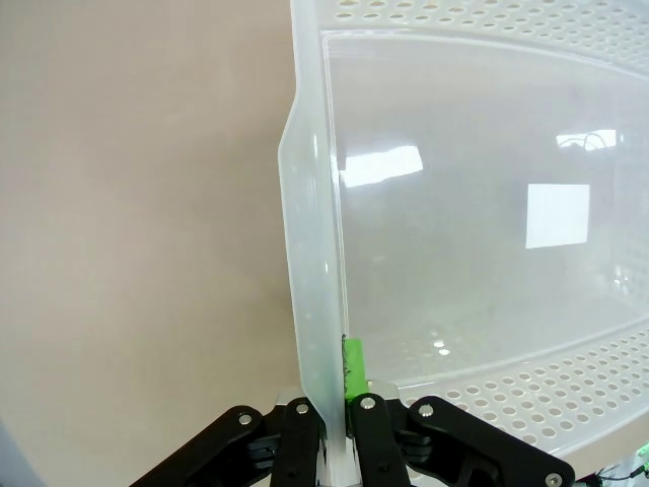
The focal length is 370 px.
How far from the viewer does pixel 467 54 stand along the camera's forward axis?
159 millimetres

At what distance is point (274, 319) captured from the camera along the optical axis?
221 millimetres

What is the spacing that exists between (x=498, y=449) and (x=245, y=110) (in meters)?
0.19

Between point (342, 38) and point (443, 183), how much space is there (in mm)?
88

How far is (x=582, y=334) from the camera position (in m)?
0.20

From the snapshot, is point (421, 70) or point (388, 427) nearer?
point (388, 427)

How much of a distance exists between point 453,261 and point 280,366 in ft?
0.41

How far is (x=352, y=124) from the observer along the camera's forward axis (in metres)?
0.17

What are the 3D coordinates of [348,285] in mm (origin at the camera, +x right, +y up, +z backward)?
(12, -19, -190)

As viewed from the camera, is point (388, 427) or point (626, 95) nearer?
point (388, 427)

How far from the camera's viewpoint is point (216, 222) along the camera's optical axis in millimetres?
207

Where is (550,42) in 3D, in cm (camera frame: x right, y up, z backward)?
(12.1, 11.1, -14.9)

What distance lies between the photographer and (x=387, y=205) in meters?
0.18

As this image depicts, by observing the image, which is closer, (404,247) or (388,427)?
(388,427)

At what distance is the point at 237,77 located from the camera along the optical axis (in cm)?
18.4

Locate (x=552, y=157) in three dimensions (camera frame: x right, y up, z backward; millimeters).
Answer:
(127, 51, -174)

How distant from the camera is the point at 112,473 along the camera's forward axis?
0.917 feet

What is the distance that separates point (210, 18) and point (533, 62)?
0.595ft

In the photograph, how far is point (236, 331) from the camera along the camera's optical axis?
22.5 cm

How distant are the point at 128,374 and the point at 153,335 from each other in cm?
4.8

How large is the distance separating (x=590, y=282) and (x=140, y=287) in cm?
29.5
